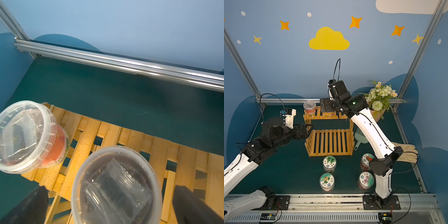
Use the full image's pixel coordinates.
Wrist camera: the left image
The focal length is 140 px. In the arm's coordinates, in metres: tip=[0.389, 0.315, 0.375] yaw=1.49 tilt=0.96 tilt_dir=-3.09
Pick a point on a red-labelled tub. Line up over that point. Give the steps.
Red-labelled tub: pixel (23, 136)
Going straight down, the gripper lands at: (113, 196)
Error right in the image ≈ -0.089 m
Error up in the image ≈ 0.049 m
Image right, in the arm's axes = (cos(yaw), sin(yaw)) = (cos(1.49), sin(1.49)) = (0.081, 0.997)
Image up, in the arm's axes = (-sin(yaw), cos(yaw)) = (-0.997, 0.081)
Move = error right * image right + error up * image up = -0.089 * (0.081, 0.997) + 0.049 * (-0.997, 0.081) = (-0.056, -0.085) m
Goal = tip + move = (0.389, 0.315) + (-0.056, -0.085) = (0.333, 0.230) m
Distance to move = sqrt((-0.056)^2 + (-0.085)^2) = 0.102 m
Lined up already (within 0.02 m)? 0.102 >= 0.02, so no
